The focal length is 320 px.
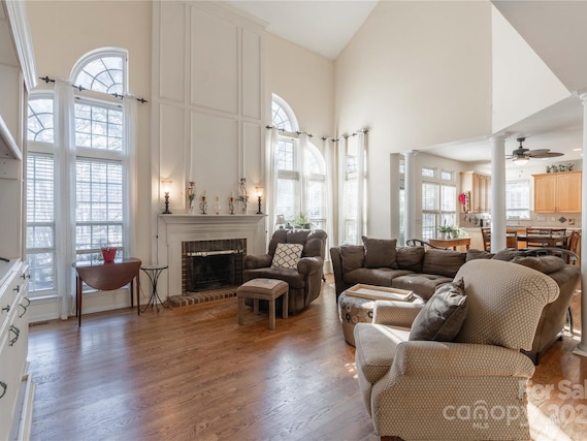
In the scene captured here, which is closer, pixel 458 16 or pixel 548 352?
pixel 548 352

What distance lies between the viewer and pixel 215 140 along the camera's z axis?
5.08 m

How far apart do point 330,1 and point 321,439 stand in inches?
246

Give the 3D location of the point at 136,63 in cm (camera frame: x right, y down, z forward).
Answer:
(-219, -219, 443)

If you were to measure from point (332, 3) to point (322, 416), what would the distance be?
617 cm

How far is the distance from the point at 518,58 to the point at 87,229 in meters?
5.76

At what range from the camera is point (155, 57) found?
4527mm

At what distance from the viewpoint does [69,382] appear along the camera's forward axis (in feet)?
7.83

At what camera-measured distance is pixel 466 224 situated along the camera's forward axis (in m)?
8.14

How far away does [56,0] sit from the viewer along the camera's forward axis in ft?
12.6

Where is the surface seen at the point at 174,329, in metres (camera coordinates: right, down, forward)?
(-1.30, 1.20, 3.47)

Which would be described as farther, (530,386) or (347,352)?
(347,352)

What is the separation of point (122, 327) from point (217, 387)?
1.84 meters

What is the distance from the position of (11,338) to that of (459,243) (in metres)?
6.53

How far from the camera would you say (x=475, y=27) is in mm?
4479

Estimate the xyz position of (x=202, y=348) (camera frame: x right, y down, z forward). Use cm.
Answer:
(-85, 121, 298)

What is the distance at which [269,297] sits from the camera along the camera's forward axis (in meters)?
3.44

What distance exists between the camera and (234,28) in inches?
208

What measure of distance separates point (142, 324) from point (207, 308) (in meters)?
0.86

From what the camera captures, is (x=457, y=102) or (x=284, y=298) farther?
(x=457, y=102)

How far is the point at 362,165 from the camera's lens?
20.2ft

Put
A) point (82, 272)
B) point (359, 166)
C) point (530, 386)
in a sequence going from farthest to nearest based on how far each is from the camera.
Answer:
point (359, 166) > point (82, 272) > point (530, 386)

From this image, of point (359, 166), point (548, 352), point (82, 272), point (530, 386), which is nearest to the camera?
point (530, 386)
